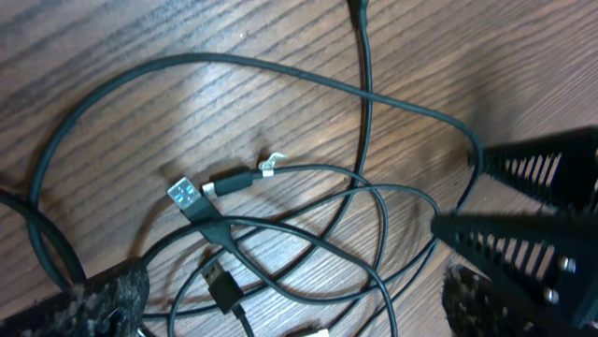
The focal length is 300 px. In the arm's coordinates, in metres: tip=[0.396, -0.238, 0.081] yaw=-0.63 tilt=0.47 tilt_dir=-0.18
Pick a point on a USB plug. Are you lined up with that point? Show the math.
USB plug: pixel (188, 196)
Where the gripper would land: (234, 191)
Offset right in the image ≈ -0.026 m
Offset up in the image ≈ 0.005 m
Image right, in the arm's axes = (cos(yaw), sin(yaw)) = (cos(-0.63), sin(-0.63)) = (0.808, -0.589)
Image up, in the arm's axes = (-sin(yaw), cos(yaw)) = (0.589, 0.808)
Move = offset right × image right + offset up × image up = -0.026 × (0.808, -0.589) + 0.005 × (0.589, 0.808) = (-0.018, 0.019) m
Target = tip + move = (0.396, -0.238) + (-0.018, 0.019) = (0.378, -0.219) m
Distance to move = √((-0.018)² + 0.019²) = 0.026 m
Lined up (within 0.02 m)? 0.026 ≥ 0.02, so no
